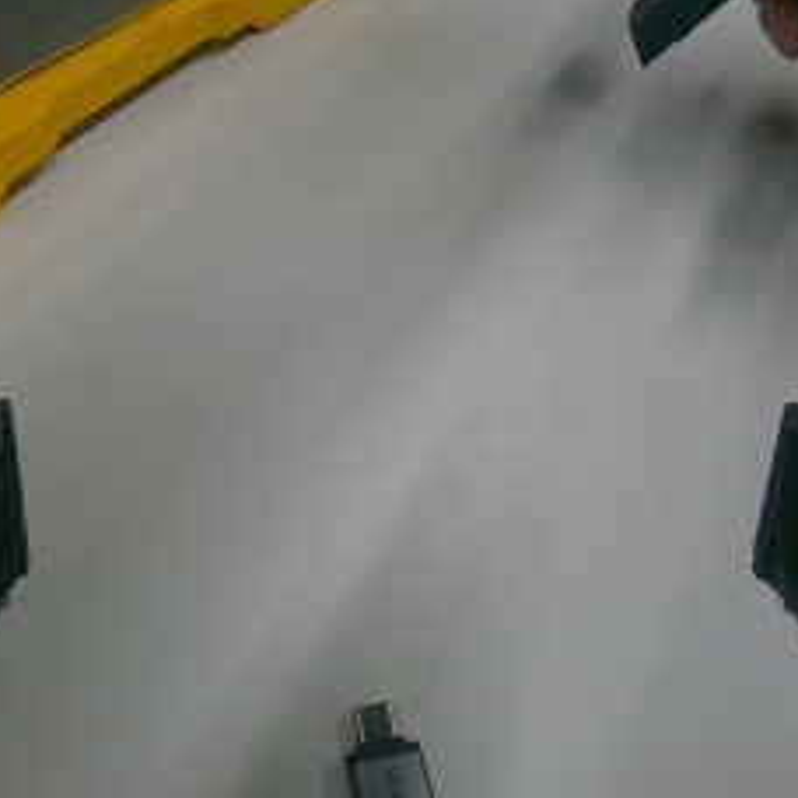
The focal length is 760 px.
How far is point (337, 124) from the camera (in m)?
0.276
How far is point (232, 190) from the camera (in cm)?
24.6
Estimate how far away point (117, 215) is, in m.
0.231
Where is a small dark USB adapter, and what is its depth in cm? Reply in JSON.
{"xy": [386, 768], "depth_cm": 14.2}
